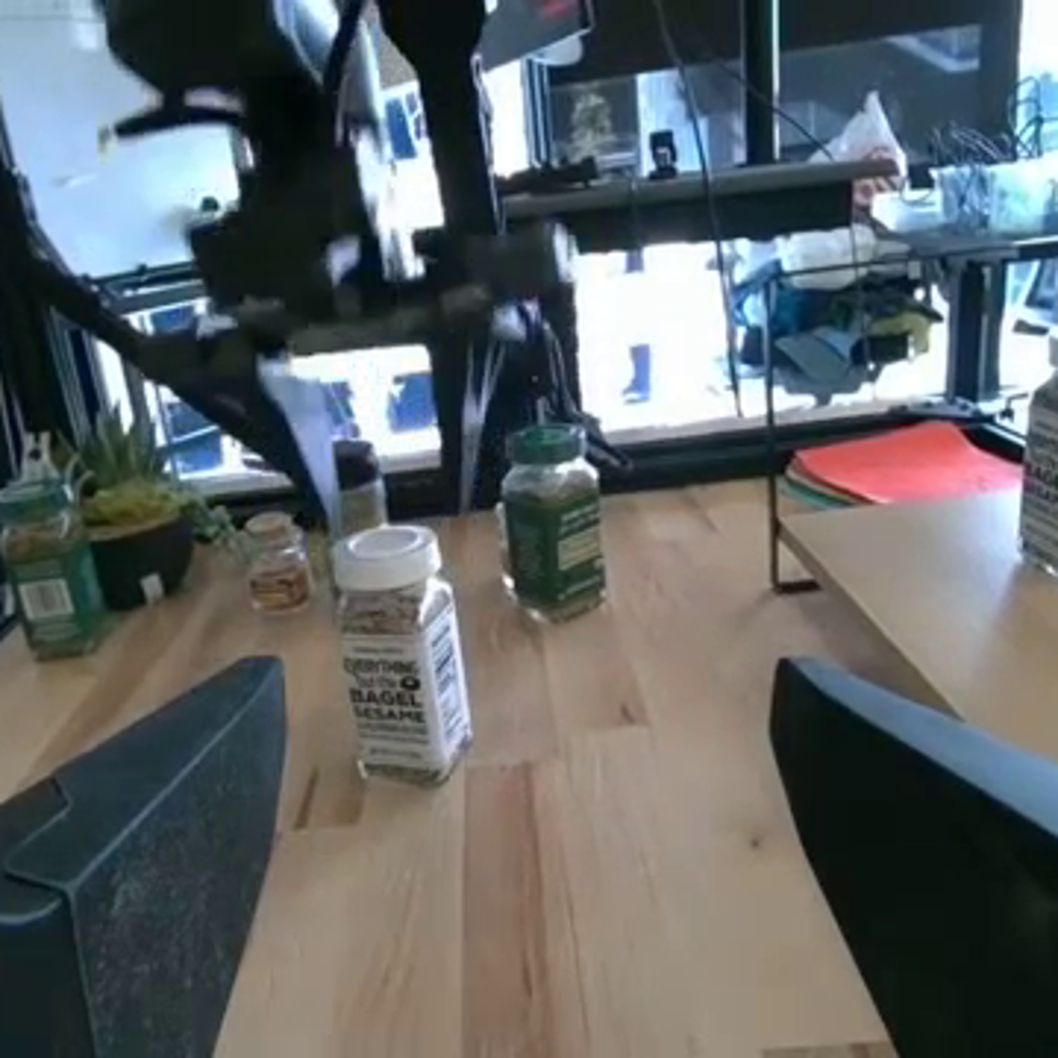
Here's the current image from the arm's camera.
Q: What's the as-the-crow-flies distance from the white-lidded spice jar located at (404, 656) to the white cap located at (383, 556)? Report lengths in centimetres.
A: 4.3cm
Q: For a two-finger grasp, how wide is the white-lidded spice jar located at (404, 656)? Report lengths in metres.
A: 0.051m
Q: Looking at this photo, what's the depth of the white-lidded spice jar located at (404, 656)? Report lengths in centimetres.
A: 39.6cm
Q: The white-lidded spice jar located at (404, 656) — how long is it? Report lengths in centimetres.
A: 11.5cm
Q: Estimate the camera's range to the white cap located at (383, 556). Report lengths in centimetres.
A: 38.8cm
